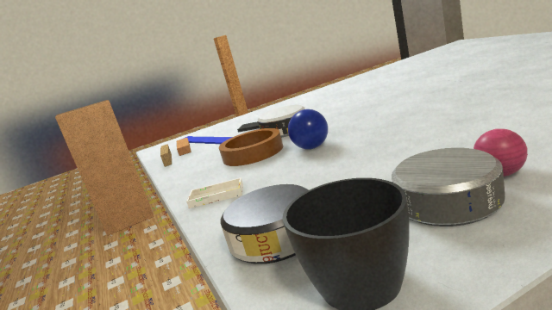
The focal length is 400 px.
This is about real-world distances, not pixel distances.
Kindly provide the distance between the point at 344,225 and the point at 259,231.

2.6 inches

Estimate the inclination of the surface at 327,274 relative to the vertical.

10°

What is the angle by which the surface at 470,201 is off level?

90°

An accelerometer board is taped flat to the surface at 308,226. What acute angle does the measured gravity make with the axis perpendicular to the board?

82°

